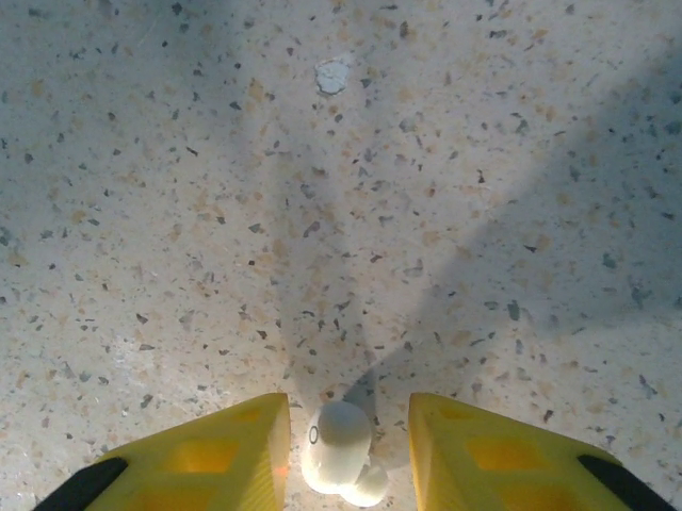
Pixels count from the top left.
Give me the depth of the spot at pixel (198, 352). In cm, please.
10.6 centimeters

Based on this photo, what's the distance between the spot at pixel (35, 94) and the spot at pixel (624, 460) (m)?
0.175 meters

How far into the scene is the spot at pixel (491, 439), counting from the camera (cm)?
7.0 centimeters

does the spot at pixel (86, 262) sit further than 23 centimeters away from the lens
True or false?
false

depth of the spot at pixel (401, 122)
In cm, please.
10.0 centimeters

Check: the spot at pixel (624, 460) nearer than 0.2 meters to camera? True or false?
true

